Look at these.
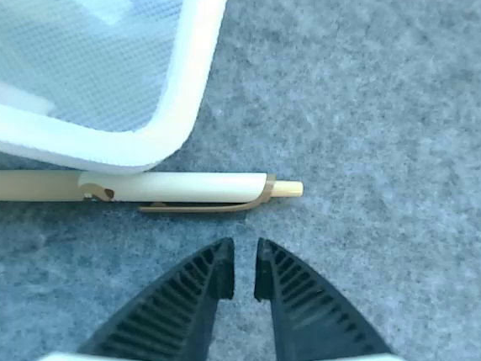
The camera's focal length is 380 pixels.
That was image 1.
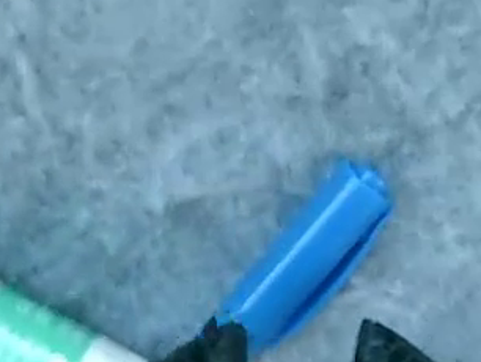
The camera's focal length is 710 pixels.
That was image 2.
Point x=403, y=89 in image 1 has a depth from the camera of 147 mm.
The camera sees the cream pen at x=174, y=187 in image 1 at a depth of 130 mm.
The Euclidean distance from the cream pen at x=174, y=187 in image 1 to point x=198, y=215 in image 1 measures 16 mm.
